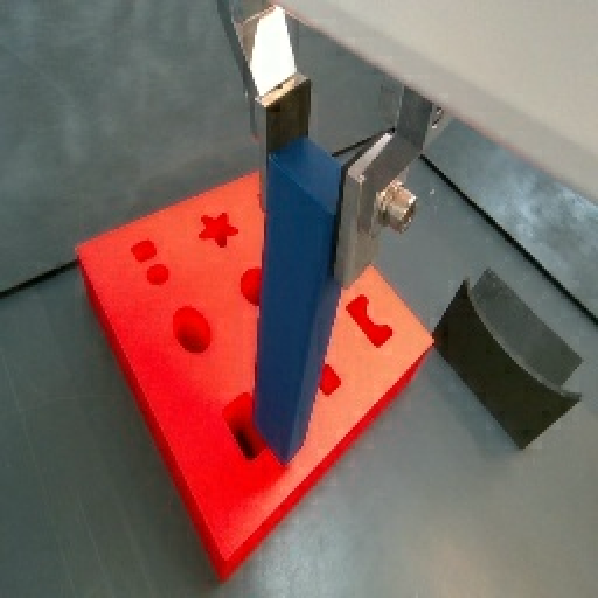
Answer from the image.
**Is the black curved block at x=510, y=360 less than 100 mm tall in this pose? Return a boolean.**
True

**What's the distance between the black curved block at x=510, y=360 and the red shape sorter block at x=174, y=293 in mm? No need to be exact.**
307 mm

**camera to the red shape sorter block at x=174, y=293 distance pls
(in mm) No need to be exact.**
305 mm

